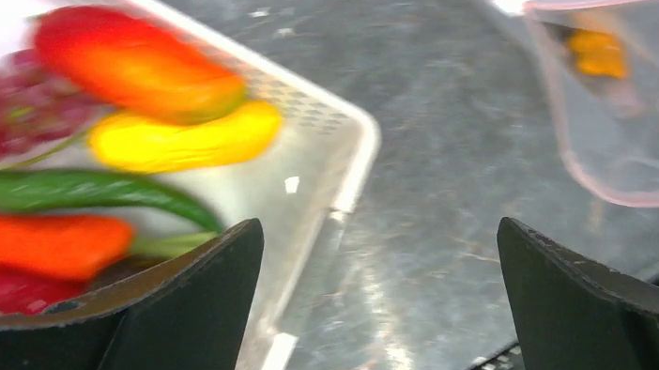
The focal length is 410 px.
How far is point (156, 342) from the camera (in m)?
0.079
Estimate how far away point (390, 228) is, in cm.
35.2
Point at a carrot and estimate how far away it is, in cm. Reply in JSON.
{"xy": [62, 247], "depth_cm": 23.9}
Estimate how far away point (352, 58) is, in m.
0.356
